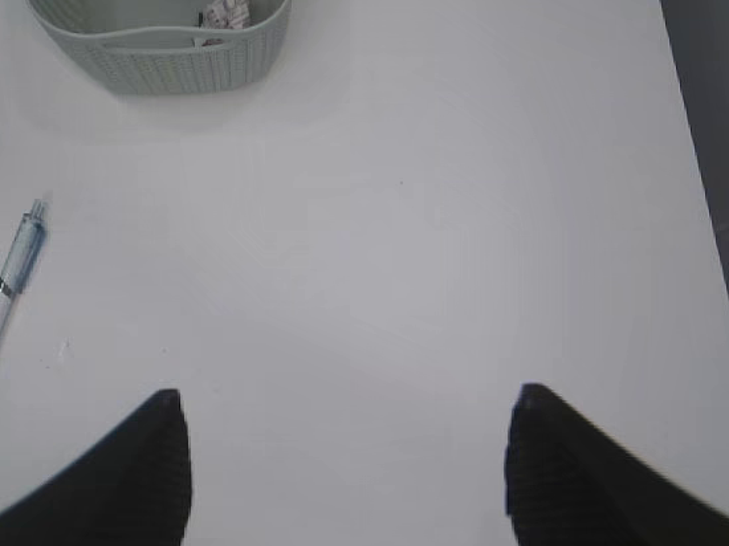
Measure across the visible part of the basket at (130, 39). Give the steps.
Actual size: about 13.1 cm
Edge pixels: (49, 35), (284, 35)
Apparent size = 284 - 49 = 235 px
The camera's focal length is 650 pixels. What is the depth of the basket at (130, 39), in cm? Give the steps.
Depth = focal length * actual size / apparent size = 650 * 13.1 / 235 = 36.2 cm
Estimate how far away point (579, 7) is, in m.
0.50
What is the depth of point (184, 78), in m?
0.42
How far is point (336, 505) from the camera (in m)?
0.41
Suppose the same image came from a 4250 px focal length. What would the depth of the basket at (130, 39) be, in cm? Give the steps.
Depth = focal length * actual size / apparent size = 4250 * 13.1 / 235 = 236.9 cm
